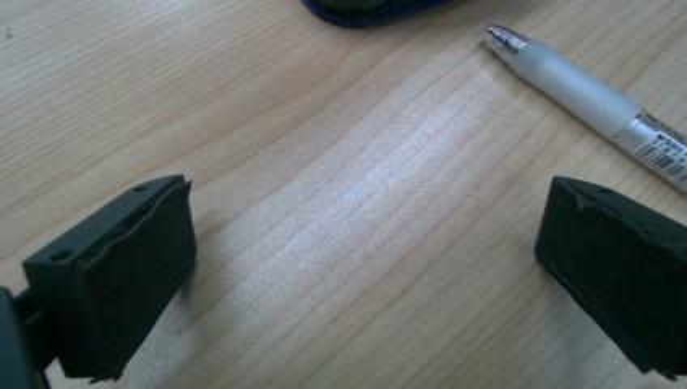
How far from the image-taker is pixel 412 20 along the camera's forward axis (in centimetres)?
13.1

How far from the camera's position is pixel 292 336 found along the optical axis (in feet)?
0.293

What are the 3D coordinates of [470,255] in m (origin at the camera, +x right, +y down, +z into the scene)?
(0.035, 0.017, 0.098)

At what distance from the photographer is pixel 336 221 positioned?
10.1cm

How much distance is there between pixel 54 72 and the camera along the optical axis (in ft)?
0.395

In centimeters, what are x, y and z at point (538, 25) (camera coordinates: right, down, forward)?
(7.3, -6.4, 13.1)

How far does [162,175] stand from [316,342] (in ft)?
0.219

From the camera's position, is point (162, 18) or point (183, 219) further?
point (162, 18)

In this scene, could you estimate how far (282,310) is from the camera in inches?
3.61

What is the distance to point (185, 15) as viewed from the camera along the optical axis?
0.430 ft

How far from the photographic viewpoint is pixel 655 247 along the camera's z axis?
56 millimetres

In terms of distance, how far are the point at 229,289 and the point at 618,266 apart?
8.7 centimetres

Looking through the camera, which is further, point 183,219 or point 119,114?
point 119,114

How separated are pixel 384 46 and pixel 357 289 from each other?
86 millimetres

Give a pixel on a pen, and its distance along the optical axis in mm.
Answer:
(584,93), 109 mm

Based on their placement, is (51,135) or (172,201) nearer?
(172,201)

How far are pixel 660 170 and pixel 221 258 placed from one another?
0.426ft

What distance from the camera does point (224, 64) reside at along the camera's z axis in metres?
0.122
